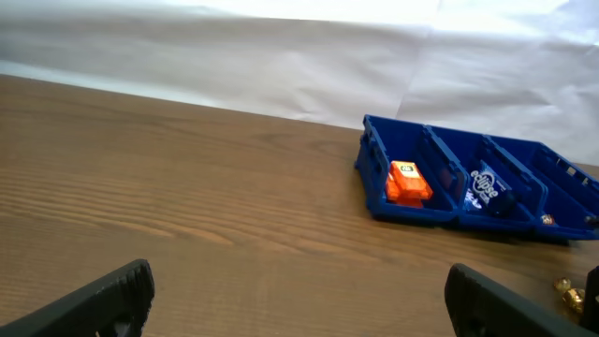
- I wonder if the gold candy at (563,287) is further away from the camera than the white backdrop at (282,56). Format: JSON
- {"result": false}
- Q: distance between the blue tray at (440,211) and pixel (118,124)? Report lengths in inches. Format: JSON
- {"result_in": 19.6}
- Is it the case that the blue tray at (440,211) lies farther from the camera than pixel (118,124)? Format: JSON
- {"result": false}
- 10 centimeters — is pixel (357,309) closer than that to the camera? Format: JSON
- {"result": false}
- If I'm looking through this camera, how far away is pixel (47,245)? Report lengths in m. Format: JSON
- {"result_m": 0.284}
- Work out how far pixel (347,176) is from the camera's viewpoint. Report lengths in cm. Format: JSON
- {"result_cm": 47.0}
